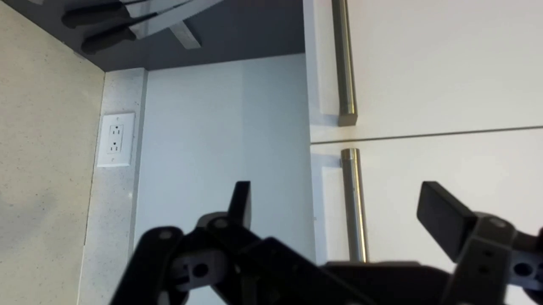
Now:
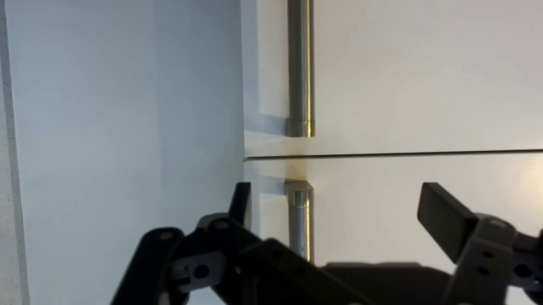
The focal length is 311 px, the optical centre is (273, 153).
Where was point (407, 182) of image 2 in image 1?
[440, 155]
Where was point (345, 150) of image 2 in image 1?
[385, 133]
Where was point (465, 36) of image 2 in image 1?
[467, 49]
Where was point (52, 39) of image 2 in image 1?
[172, 117]
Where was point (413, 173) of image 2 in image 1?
[444, 148]
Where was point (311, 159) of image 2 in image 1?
[359, 141]
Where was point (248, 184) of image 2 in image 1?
on the gripper
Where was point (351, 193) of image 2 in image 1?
[394, 166]
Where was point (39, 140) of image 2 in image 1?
[153, 189]
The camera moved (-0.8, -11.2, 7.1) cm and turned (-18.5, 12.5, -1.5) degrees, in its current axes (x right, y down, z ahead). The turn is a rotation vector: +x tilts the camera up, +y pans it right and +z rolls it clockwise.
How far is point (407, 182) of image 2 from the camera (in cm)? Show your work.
In image 1: (440, 155)
Lens distortion: small
Without the rotation = (440, 155) rotated by (18.5, -12.5, 1.5) degrees = (367, 59)
Disparity in y = 59 - 182 = -123 px
Pixels from centre = 59 - 153 = -94 px
Depth = (focal length * move down - pixels from centre * move ahead) / disparity = (311 * (-11.2) - (-94) * 7.1) / (-123) = (-3483.2 - (-667.4)) / (-123) = -2815.8 / (-123) = 22.9 cm
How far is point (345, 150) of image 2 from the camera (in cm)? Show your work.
In image 1: (385, 133)
Lens distortion: small
Without the rotation = (385, 133) rotated by (18.5, -12.5, 1.5) degrees = (319, 32)
Disparity in y = 32 - 150 = -118 px
Pixels from centre = 32 - 153 = -121 px
Depth = (focal length * move down - pixels from centre * move ahead) / disparity = (311 * (-11.2) - (-121) * 7.1) / (-118) = (-3483.2 - (-859.1)) / (-118) = -2624.1 / (-118) = 22.2 cm
